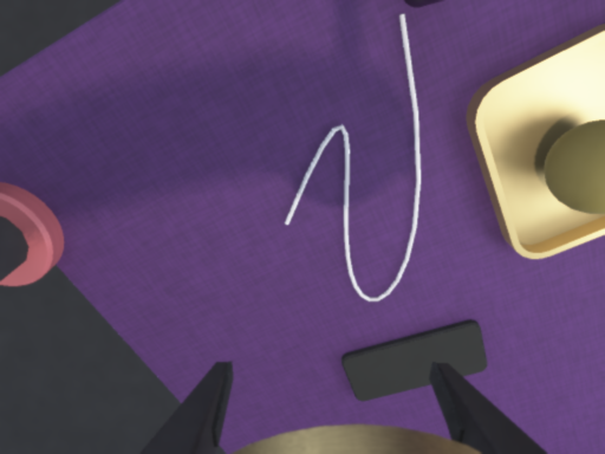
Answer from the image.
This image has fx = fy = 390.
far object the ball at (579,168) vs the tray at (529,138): tray
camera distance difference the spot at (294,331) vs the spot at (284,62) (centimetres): 10.7
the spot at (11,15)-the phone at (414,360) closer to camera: phone at (414,360)
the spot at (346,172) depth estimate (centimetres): 31.1
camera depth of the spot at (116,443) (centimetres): 147.8
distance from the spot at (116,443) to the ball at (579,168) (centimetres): 174.4
